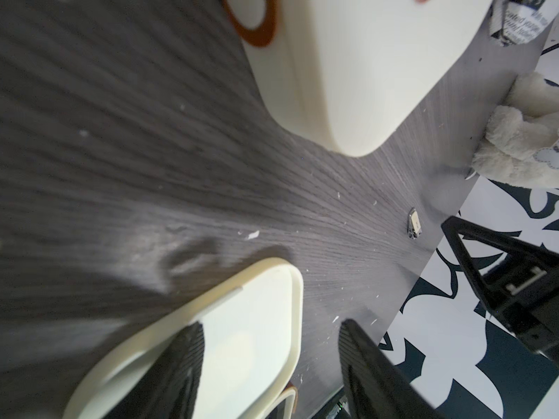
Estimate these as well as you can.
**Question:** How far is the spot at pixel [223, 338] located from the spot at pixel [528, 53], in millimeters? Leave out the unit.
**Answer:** 547

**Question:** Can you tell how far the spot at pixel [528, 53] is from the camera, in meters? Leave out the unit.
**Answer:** 0.366

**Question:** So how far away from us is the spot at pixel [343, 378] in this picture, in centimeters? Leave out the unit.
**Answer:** 9.2

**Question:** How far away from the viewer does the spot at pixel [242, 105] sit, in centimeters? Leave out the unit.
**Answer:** 7.0

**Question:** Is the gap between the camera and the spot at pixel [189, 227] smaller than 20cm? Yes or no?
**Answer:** yes

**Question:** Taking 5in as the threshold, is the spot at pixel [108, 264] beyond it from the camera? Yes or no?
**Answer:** no

